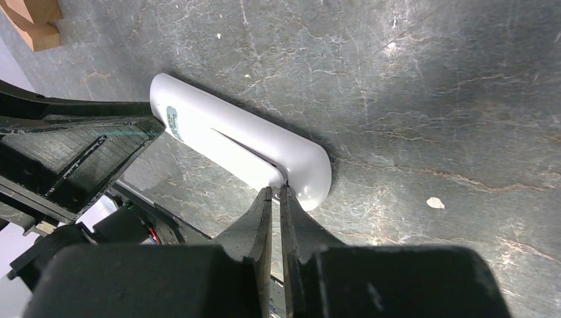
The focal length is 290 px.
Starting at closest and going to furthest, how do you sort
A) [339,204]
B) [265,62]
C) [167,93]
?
[265,62] → [339,204] → [167,93]

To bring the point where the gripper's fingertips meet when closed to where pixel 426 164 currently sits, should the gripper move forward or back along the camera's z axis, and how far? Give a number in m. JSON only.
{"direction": "back", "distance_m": 0.030}

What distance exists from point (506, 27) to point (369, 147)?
0.065m

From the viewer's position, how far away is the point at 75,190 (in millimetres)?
187

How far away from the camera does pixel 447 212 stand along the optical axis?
0.125 m

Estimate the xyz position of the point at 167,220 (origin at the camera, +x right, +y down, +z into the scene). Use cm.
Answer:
(-15.0, 8.2, 38.2)

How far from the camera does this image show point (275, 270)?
26.1 cm

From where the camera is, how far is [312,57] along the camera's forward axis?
126 millimetres

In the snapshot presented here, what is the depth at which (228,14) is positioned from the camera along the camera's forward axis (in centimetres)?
14.3

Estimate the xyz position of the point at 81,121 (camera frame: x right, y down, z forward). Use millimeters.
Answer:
(-121, -23, 174)

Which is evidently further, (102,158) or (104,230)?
(104,230)

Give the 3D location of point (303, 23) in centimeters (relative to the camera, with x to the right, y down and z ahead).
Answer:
(1.0, -5.7, 12.0)

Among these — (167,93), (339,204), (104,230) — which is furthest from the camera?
(104,230)

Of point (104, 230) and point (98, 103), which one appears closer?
point (98, 103)

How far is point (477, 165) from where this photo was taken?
10.7 cm

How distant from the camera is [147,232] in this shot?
0.423 metres

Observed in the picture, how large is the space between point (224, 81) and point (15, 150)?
0.420 ft

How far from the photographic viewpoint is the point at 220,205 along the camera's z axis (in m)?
0.264

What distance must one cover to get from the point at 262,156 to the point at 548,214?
11.7 cm

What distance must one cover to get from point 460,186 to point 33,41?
0.376 metres

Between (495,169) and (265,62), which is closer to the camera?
(495,169)

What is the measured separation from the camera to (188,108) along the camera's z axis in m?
0.175

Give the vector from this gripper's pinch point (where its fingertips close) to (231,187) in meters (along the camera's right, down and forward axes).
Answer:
(-0.037, 0.005, 0.084)

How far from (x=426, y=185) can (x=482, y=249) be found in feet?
0.122

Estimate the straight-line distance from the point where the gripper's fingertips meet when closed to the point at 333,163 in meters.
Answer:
0.034

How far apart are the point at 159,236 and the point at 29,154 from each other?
291 millimetres

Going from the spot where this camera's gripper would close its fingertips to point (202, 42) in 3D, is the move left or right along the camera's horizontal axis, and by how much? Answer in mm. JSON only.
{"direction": "left", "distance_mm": 43}
